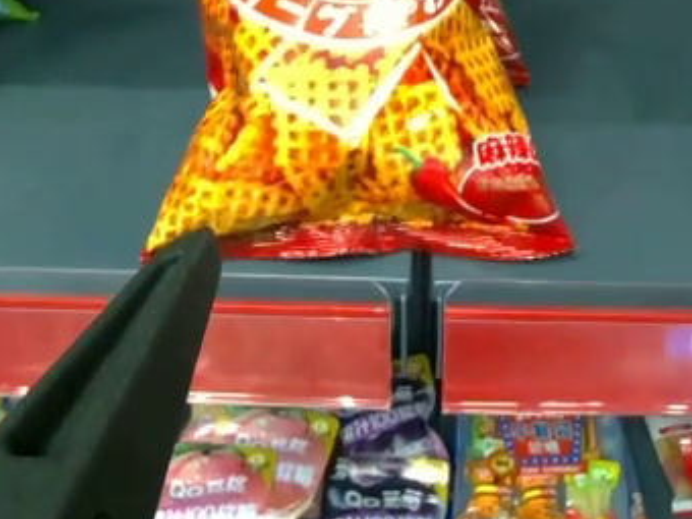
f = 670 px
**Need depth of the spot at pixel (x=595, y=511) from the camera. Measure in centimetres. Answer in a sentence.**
From the lens, the spot at pixel (x=595, y=511) is about 53.8 centimetres away.

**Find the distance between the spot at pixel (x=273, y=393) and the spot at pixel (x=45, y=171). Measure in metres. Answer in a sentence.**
The vector from the spot at pixel (x=273, y=393) to the spot at pixel (x=45, y=171) has a length of 0.145 metres.

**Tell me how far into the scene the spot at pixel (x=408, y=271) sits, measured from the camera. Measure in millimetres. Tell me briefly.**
The spot at pixel (x=408, y=271) sits 242 millimetres from the camera.

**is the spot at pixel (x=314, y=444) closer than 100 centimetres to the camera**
Yep

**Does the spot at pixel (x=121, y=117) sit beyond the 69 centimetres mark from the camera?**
Nope

